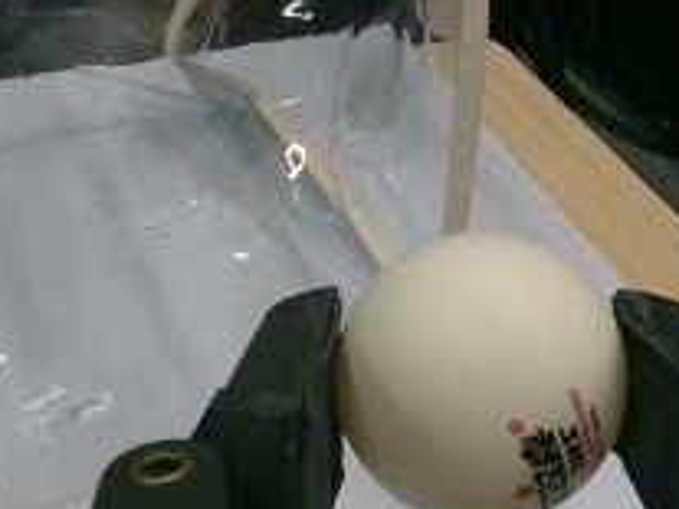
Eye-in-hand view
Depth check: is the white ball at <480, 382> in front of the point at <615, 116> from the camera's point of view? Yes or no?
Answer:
yes
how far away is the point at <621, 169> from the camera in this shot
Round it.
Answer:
48 centimetres
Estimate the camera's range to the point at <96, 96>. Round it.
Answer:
43 centimetres
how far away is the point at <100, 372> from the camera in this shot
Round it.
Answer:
31 centimetres
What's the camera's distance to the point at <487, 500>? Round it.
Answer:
8 centimetres
